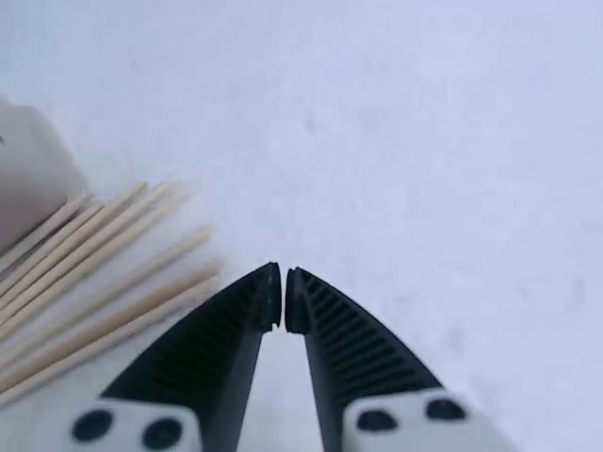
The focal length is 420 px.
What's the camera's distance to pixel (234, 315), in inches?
That's 4.3 inches.

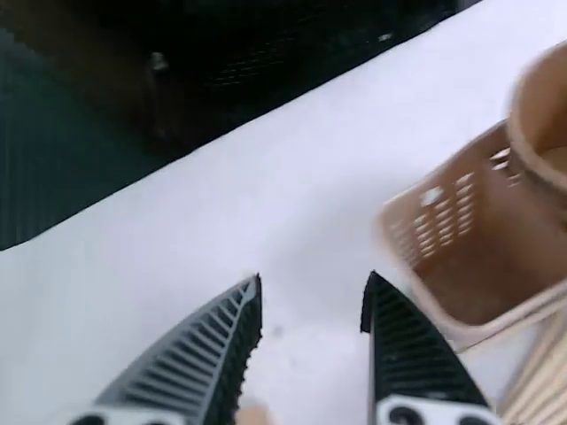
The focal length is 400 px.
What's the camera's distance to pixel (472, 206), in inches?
That's 11.1 inches.

